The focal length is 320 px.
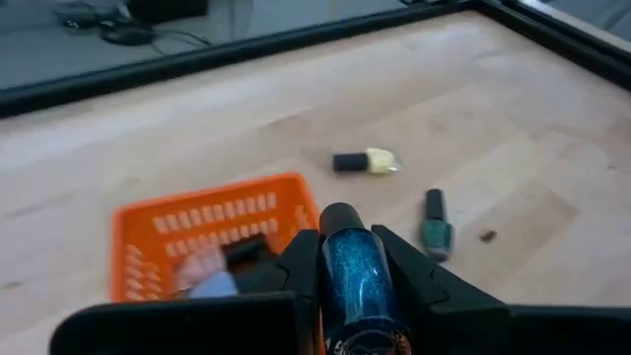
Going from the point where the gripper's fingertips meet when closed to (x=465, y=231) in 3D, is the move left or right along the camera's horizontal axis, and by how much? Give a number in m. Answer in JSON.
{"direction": "right", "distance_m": 0.113}

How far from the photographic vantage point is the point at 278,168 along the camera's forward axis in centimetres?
28.6

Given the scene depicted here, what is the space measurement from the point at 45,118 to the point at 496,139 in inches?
17.78

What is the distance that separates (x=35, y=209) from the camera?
235mm

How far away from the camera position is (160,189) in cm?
25.9

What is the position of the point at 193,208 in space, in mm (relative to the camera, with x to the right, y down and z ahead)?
(-76, 17, 196)

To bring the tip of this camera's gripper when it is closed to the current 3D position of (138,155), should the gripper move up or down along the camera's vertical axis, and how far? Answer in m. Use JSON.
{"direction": "up", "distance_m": 0.041}

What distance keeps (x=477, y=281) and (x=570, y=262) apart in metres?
0.09

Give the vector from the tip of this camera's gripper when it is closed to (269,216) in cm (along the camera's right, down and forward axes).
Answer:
(-4.4, 0.6, 11.2)

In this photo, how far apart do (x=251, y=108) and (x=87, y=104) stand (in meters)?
0.16

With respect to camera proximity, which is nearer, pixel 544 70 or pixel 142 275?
pixel 142 275

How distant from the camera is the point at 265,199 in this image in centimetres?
21.1

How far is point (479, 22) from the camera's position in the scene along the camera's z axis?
0.54m

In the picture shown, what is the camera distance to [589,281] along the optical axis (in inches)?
9.69

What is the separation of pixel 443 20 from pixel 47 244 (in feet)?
1.96

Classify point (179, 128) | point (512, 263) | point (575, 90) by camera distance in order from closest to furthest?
point (512, 263) < point (179, 128) < point (575, 90)

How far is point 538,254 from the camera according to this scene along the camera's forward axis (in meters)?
0.26

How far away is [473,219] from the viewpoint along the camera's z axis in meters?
0.27

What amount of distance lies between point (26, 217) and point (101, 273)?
0.08 m

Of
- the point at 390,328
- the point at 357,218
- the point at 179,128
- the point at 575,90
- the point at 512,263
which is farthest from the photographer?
the point at 575,90

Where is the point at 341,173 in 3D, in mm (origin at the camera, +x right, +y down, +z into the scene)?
(21, -7, 291)

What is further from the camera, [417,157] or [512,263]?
[417,157]

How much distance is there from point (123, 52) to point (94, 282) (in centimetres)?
209.0

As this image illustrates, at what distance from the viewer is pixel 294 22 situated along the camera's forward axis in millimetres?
2293

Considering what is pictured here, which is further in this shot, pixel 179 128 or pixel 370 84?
pixel 370 84

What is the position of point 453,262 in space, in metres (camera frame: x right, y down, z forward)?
(0.104, 0.063, 0.245)

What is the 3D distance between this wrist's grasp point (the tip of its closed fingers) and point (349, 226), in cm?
1.8
